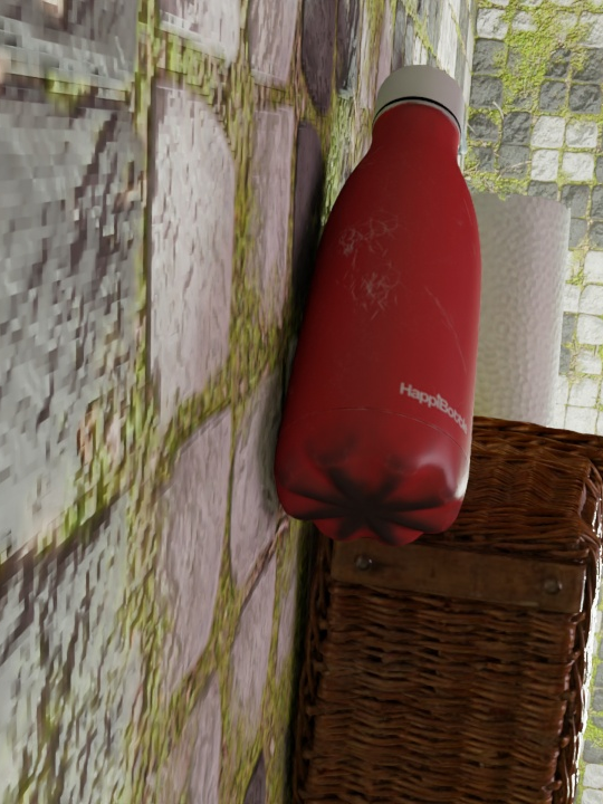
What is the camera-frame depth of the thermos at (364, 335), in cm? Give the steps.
Edge pixels: (413, 66), (364, 539)
Actual size across the view ≈ 20.5 cm
Size in pixels = √((413 − 364)² + (539 − 66)²) = 476 px
Focal length ≈ 1020 px
Distance = focal length × actual size / size in pixels = 1020 × 20.5 / 476 = 43.9 cm
